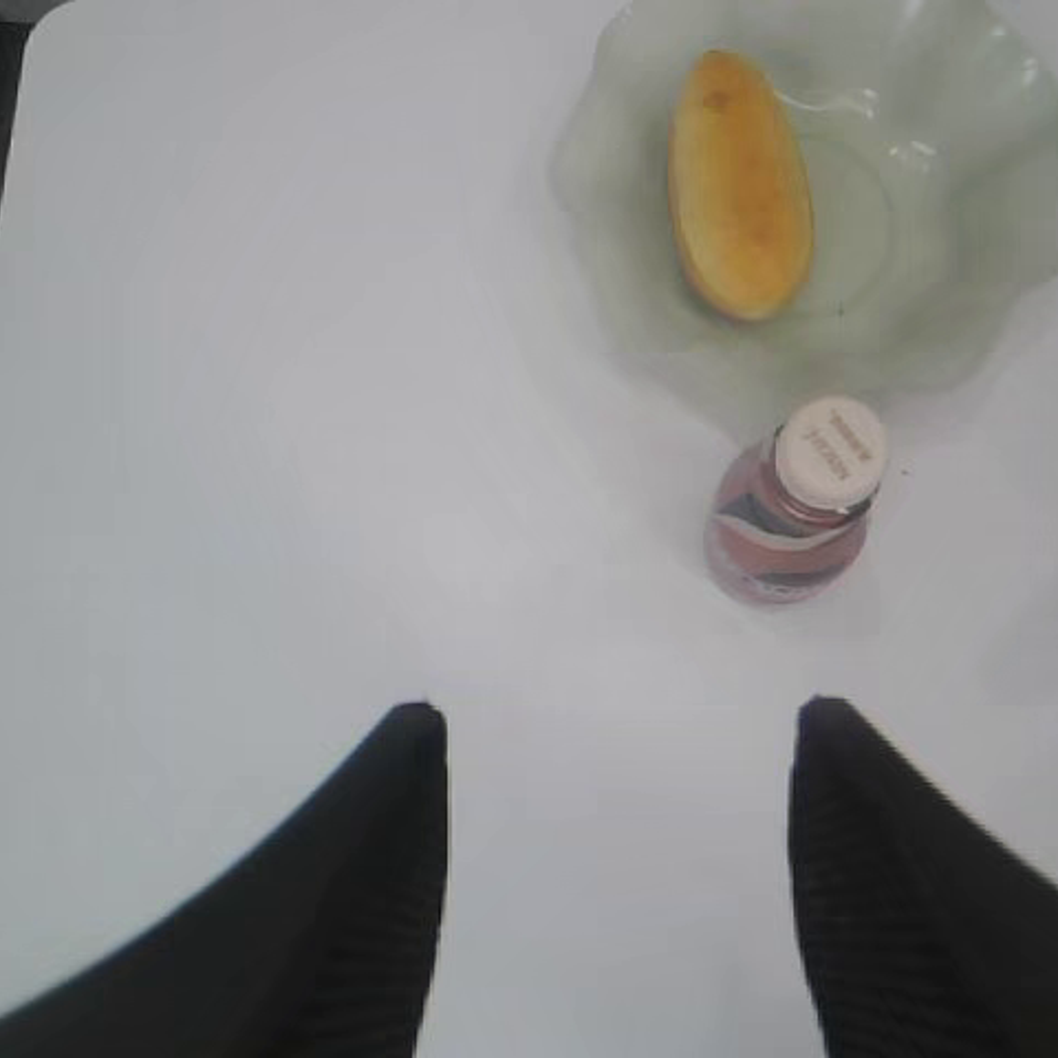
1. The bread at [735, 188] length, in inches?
4.6 inches
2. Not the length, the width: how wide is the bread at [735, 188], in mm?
59 millimeters
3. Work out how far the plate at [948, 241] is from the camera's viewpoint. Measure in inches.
19.5 inches
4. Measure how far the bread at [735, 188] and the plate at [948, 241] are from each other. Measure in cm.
11.5 centimeters
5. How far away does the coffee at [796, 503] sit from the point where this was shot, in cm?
33.0 centimeters
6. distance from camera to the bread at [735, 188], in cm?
44.5 centimeters
